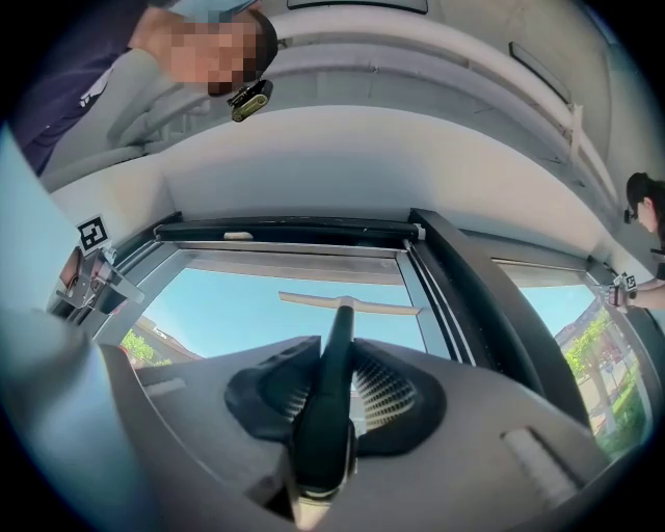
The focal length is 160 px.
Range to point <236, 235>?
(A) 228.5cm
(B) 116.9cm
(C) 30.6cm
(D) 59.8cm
C
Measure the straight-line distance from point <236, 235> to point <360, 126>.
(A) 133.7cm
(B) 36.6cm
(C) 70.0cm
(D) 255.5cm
B
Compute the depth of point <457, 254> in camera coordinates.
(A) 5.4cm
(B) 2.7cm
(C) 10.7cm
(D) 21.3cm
D
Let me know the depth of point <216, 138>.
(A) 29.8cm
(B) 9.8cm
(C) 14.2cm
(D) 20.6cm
A
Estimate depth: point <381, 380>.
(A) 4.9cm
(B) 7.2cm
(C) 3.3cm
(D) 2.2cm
B
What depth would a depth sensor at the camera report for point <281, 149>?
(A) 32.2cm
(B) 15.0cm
A
